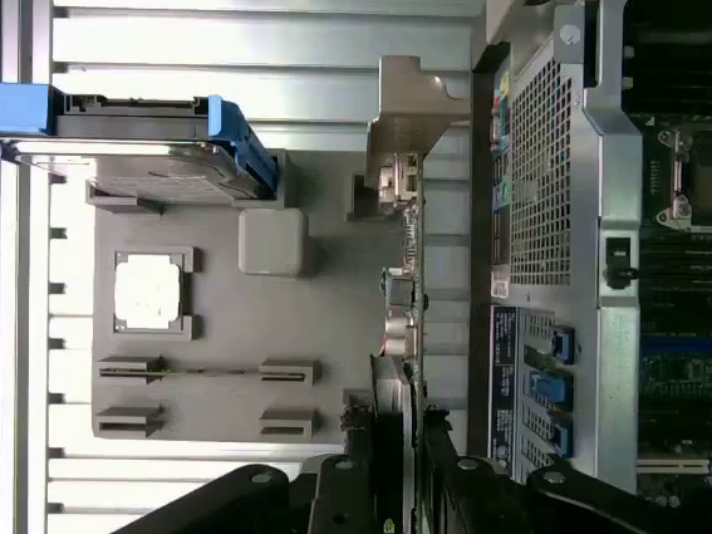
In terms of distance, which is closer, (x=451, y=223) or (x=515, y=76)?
(x=515, y=76)

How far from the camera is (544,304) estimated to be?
0.243m

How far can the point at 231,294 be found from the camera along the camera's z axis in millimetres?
351

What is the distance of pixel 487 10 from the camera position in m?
0.307

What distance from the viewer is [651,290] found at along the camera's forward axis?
33.4 centimetres

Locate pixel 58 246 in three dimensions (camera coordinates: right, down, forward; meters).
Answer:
(-0.215, -0.014, 0.361)

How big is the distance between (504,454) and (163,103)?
0.296m

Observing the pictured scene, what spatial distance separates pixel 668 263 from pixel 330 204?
0.782 ft

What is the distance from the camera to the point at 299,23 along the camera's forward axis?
1.193ft

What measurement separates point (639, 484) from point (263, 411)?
0.879ft

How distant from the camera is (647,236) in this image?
1.103 feet

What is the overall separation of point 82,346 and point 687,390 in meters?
0.432

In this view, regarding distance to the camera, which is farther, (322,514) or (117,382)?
(117,382)

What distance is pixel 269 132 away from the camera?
14.24 inches

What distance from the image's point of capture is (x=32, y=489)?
1.163ft

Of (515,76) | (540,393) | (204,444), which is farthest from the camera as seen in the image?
(204,444)

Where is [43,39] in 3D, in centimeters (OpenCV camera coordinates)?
(-22.7, -16.5, 36.6)
